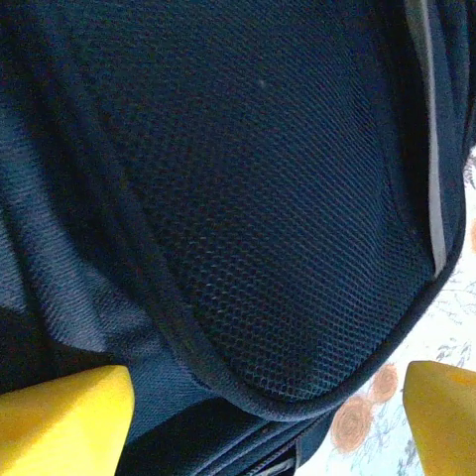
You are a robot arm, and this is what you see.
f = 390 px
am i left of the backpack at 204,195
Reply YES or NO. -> NO
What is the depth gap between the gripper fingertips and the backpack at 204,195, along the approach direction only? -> Around 0.6 in to go.
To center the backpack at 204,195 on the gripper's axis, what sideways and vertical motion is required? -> Move the gripper 0.5 in left and 1.7 in up.
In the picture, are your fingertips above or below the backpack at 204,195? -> The fingertips appear below the backpack at 204,195 in the picture.
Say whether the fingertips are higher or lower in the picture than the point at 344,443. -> In the picture, the fingertips appear higher than the point at 344,443.
